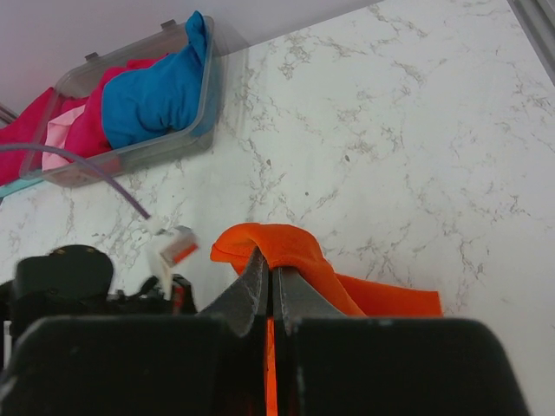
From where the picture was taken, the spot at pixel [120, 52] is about 28.9 inches away.
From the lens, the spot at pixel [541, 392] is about 12.3 inches away.
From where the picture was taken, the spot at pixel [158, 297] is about 14.1 inches away.
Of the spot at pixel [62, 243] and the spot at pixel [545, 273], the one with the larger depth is the spot at pixel [62, 243].
